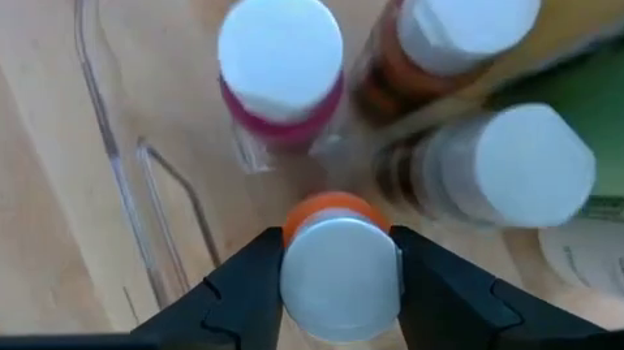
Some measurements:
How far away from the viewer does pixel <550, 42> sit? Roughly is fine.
approximately 11cm
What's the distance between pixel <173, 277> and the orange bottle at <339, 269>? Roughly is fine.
approximately 12cm
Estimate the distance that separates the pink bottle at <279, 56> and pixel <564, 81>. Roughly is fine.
approximately 9cm
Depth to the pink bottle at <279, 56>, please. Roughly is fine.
approximately 9cm
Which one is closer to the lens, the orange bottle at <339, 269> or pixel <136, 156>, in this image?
the orange bottle at <339, 269>
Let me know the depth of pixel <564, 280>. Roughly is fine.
approximately 19cm
